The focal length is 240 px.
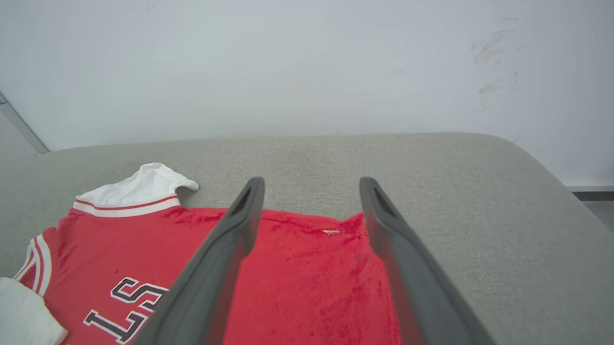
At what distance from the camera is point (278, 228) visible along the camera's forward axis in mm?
284

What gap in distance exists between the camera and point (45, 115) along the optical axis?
2.478 ft

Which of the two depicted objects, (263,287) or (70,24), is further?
(70,24)

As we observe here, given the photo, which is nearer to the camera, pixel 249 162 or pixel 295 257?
pixel 295 257

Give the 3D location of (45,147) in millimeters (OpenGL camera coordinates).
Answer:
(-967, 92, -849)

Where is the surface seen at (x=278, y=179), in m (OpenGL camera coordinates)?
(-0.044, -0.010, -0.364)

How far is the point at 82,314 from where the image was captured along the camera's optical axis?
0.232 m

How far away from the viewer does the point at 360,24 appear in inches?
19.52

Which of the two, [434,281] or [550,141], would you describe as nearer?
[434,281]

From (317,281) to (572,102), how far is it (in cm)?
73.4

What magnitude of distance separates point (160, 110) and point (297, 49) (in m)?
0.434

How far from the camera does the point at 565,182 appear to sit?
2.171ft

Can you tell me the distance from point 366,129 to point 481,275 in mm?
466

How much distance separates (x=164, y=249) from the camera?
0.918 feet

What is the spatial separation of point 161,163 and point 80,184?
0.458 feet

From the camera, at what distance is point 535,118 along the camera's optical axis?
1.858ft

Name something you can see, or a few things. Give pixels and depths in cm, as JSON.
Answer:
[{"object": "garment", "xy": [310, 271], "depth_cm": 24.2}]

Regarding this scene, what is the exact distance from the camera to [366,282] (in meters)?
0.227
